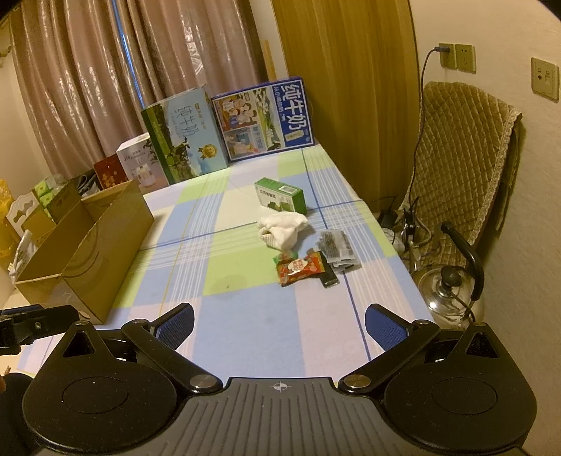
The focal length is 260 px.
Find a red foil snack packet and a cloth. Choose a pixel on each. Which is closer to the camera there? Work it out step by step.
Red foil snack packet: pixel (291, 271), depth ~ 39.0 cm
Cloth: pixel (279, 228), depth ~ 43.4 cm
Compare the depths: 39.0 < 43.4
Closer to the camera: red foil snack packet
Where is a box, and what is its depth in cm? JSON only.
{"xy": [80, 265], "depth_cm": 35.6}
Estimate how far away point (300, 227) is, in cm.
45.4
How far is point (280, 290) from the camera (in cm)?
38.4
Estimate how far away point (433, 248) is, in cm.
80.3
